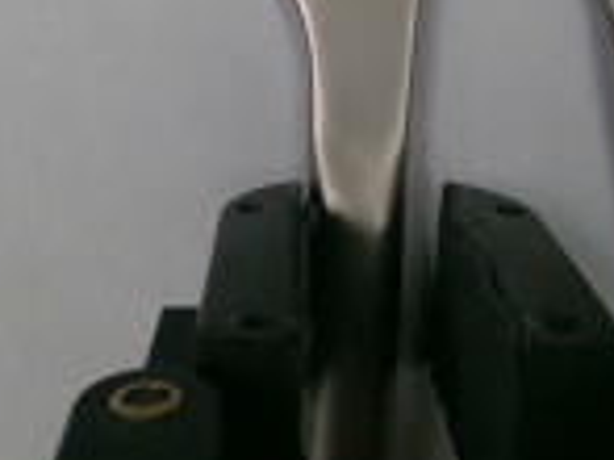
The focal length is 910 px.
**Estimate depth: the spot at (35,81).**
10.9 cm

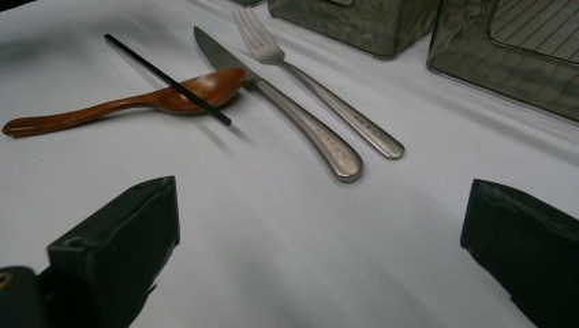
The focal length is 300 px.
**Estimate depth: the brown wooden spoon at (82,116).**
21.4 cm

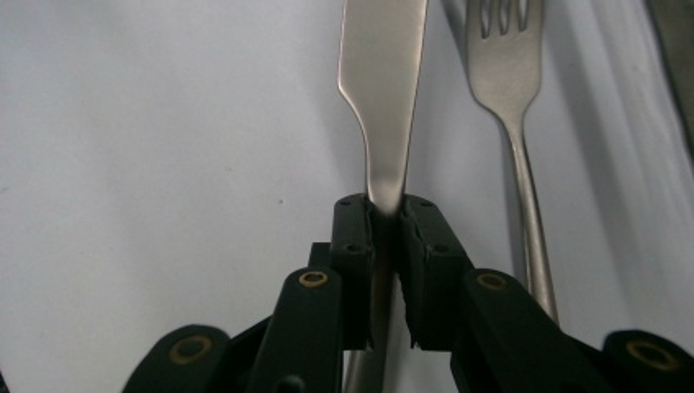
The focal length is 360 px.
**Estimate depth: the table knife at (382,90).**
8.3 cm

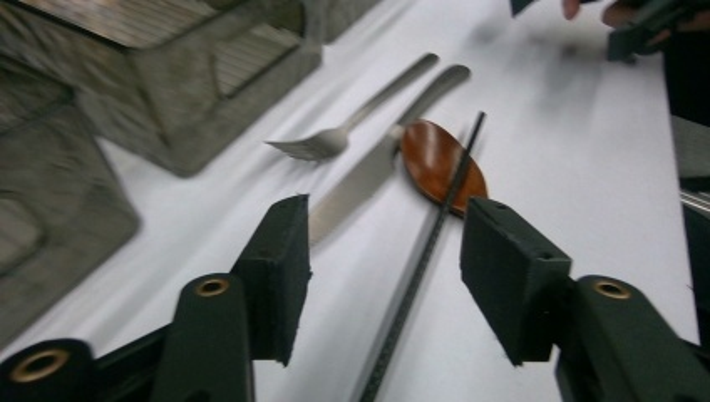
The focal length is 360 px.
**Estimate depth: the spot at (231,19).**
17.4 cm

